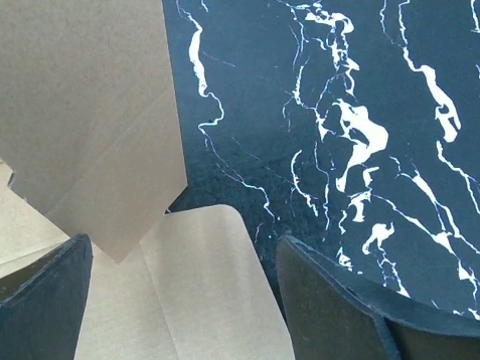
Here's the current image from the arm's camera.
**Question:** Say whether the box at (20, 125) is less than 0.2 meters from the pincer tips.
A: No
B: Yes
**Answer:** B

